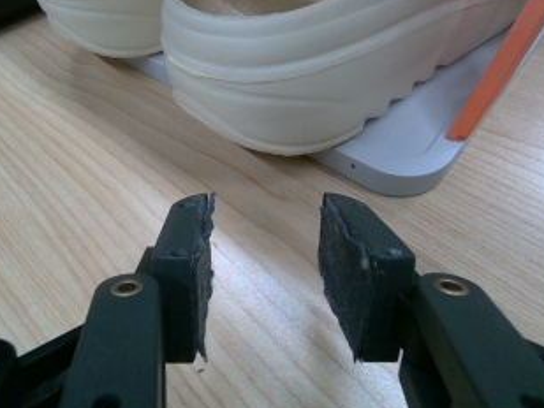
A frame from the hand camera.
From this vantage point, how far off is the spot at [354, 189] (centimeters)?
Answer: 16.1 cm
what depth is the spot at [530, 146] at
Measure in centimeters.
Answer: 16.9 cm
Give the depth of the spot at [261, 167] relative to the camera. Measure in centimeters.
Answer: 16.9 cm
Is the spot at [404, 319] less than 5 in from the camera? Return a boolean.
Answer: true
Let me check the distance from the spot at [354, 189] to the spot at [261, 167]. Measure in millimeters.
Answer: 41 mm
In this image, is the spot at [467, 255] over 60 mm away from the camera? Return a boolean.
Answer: true
